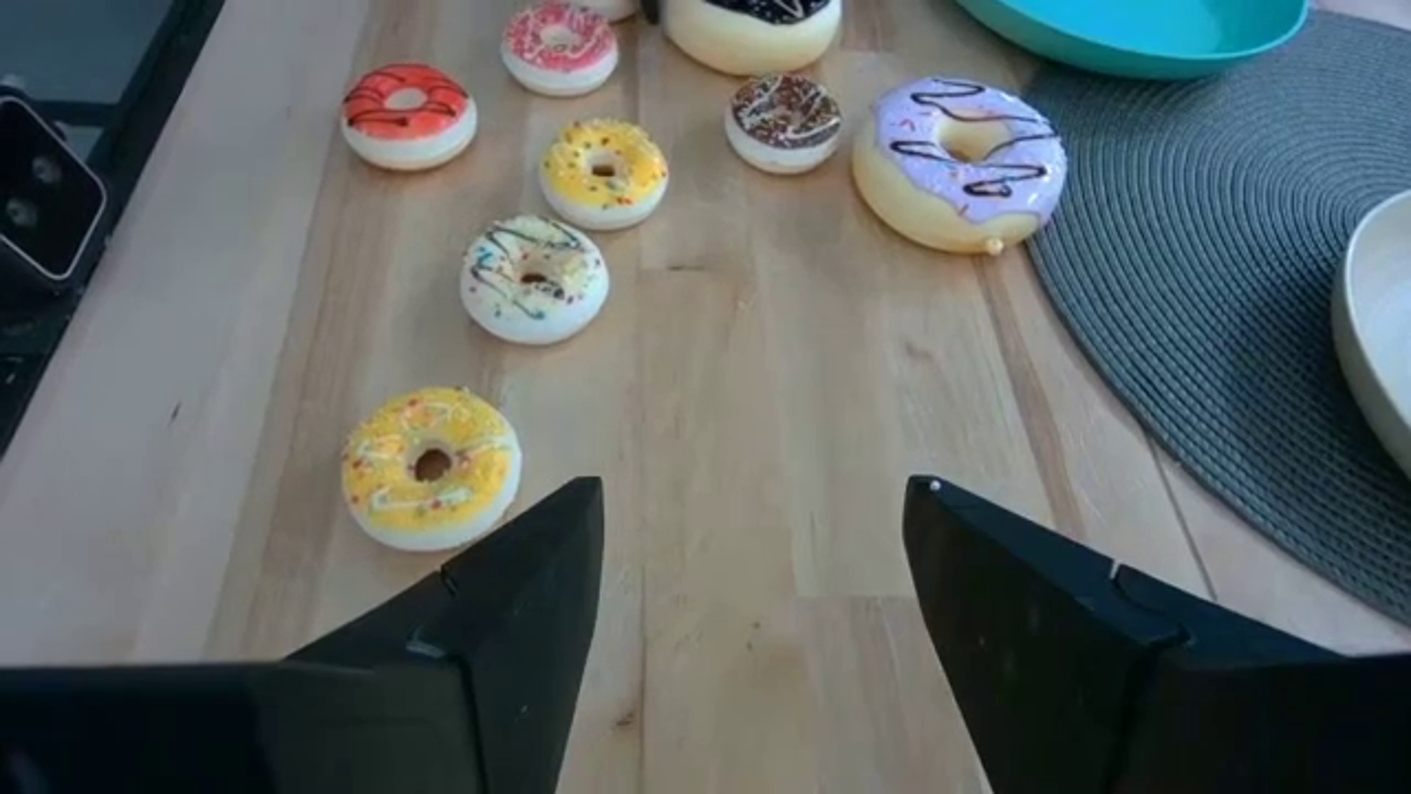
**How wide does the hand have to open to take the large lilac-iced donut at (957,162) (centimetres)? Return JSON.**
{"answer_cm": 7.9}

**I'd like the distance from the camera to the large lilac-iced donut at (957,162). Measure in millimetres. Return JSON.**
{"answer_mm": 274}

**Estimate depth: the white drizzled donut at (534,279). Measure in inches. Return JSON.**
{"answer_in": 9.4}

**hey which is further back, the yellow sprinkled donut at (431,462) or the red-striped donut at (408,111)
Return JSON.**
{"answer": "red-striped donut"}

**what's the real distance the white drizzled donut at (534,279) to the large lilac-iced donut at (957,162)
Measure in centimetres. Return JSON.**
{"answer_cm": 16.5}

